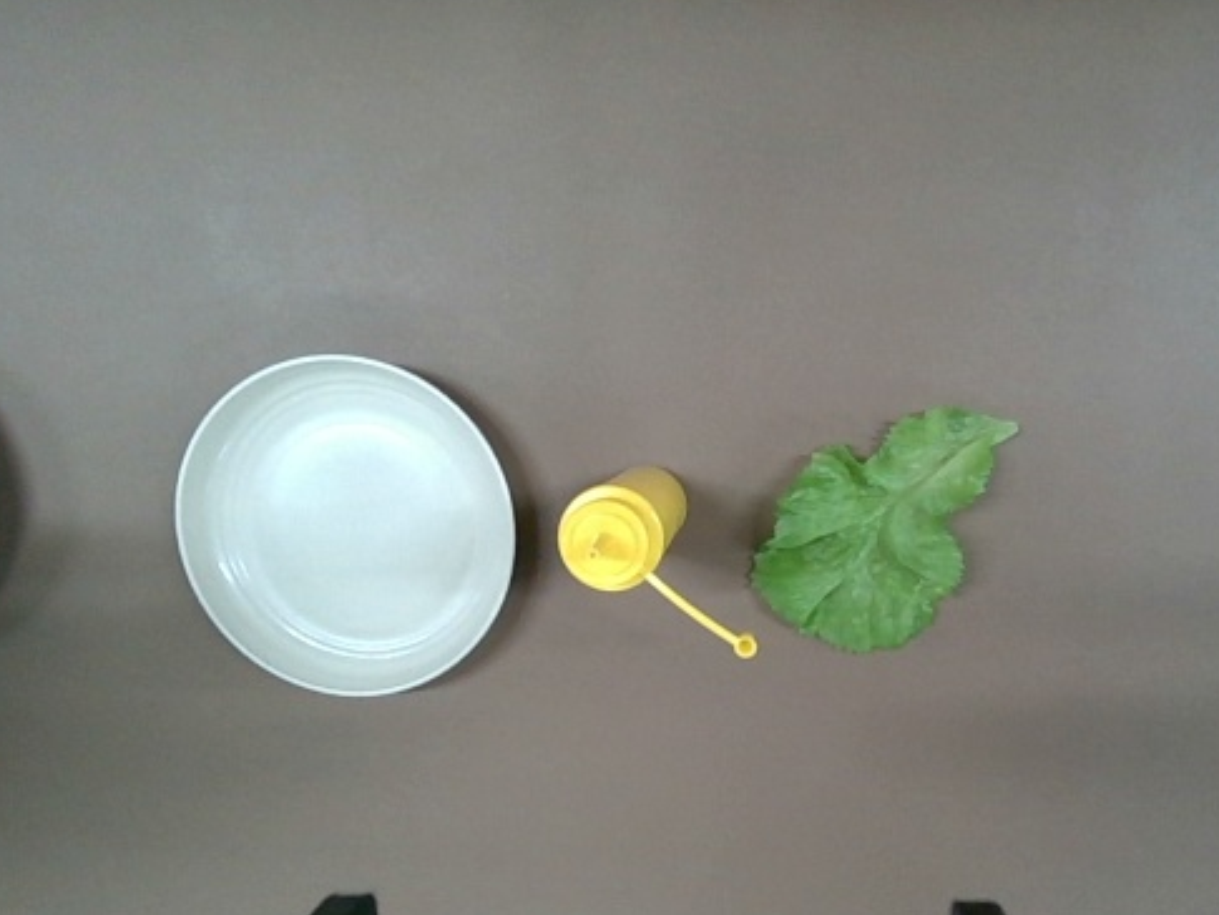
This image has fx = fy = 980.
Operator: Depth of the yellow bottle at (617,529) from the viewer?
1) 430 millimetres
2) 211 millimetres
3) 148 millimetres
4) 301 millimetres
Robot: 1
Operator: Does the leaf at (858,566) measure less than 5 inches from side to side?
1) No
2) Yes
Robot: 2
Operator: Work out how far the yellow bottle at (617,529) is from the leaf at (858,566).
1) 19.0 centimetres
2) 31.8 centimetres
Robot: 1
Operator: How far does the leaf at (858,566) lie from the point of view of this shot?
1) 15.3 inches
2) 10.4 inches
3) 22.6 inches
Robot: 3
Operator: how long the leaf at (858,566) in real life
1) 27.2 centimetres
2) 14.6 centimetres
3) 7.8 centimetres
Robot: 2
